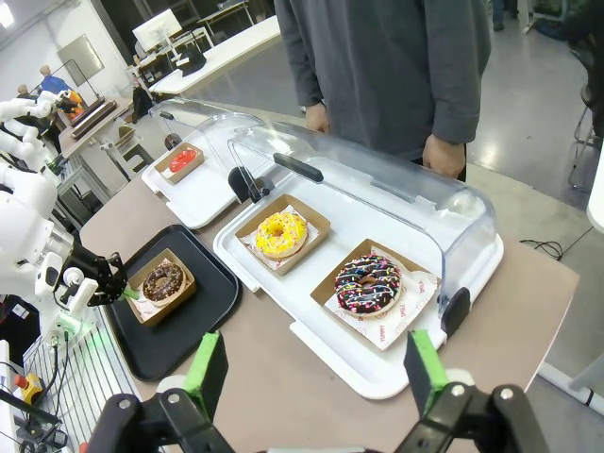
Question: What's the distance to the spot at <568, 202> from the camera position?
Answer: 132.8 centimeters

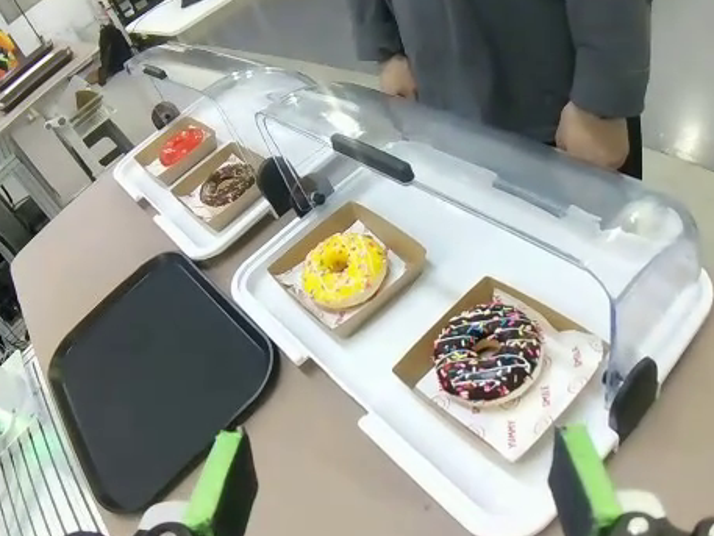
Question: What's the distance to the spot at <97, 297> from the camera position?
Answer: 80.1 centimeters

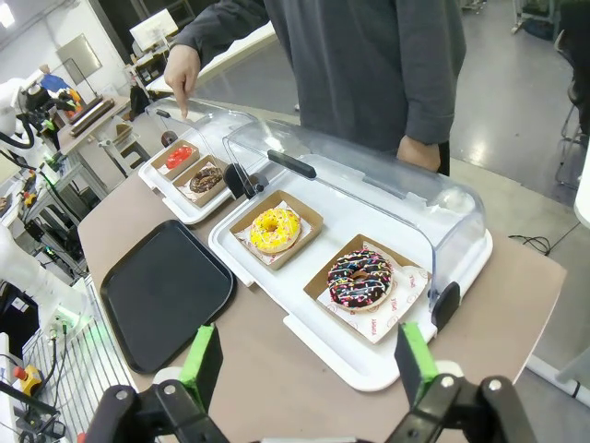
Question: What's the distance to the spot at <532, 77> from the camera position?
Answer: 200.4 centimeters

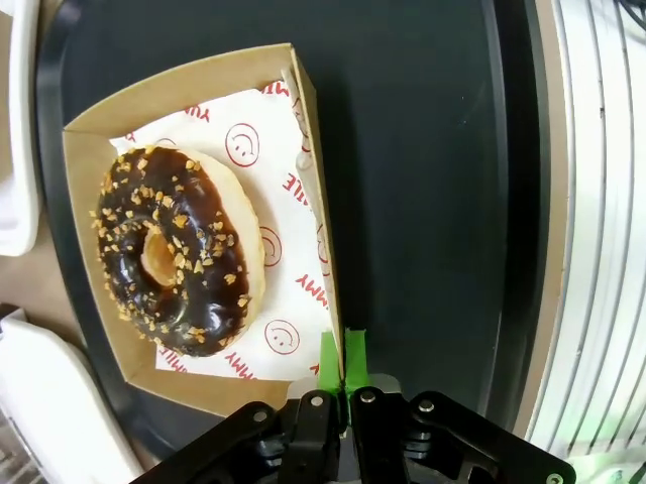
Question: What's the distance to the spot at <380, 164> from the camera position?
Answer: 14.1 centimeters

